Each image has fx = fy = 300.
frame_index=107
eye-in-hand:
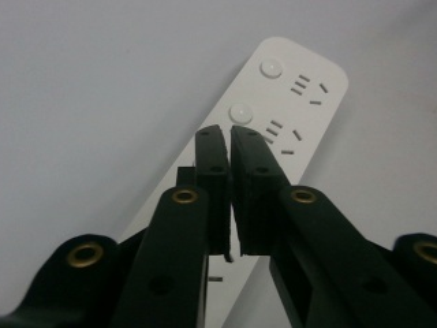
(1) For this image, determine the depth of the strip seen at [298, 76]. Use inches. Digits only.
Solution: 8.1
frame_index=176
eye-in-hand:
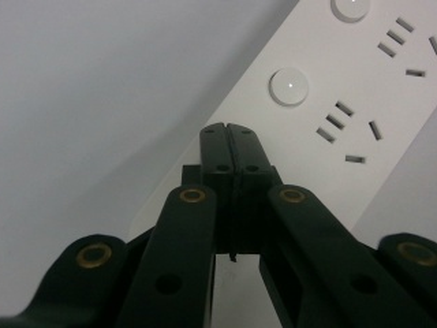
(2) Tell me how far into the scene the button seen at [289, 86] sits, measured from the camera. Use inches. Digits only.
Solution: 4.6
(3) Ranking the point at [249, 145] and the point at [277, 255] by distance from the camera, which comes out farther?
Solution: point at [249, 145]
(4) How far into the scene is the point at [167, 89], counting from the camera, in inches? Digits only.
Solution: 5.6
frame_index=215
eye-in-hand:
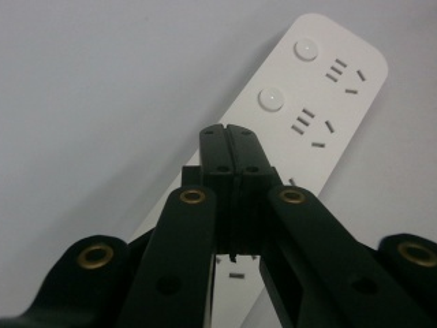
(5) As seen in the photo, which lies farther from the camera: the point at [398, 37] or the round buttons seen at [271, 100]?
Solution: point at [398, 37]
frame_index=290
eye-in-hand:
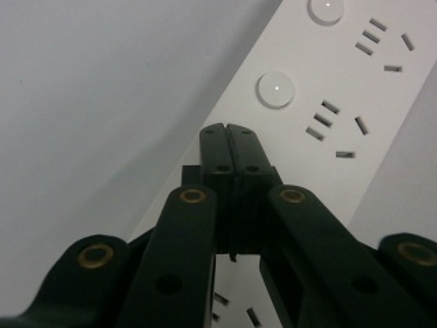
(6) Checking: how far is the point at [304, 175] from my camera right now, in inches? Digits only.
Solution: 4.6
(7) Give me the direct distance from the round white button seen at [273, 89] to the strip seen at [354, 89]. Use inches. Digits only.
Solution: 1.3
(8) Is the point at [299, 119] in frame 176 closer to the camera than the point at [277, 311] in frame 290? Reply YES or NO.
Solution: NO
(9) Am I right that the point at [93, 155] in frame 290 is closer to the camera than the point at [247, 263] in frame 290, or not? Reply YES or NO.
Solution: NO
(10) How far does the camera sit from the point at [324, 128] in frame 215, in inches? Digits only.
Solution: 6.9
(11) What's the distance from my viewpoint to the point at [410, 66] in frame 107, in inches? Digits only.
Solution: 10.2
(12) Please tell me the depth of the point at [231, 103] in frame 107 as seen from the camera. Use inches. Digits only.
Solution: 7.6
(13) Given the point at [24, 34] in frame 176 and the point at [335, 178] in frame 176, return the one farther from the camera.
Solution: point at [24, 34] in frame 176
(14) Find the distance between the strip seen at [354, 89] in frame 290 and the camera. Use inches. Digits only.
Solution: 4.9
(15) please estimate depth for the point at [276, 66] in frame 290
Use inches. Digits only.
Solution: 4.8
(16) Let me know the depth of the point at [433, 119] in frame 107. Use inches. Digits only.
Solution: 9.5
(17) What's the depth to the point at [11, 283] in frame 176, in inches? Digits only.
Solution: 5.2
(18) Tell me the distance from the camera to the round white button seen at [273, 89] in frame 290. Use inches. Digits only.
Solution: 4.7
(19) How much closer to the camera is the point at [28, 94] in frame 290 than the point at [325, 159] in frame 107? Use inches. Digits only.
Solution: 3.1
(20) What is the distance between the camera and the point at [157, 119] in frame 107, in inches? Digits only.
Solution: 8.5
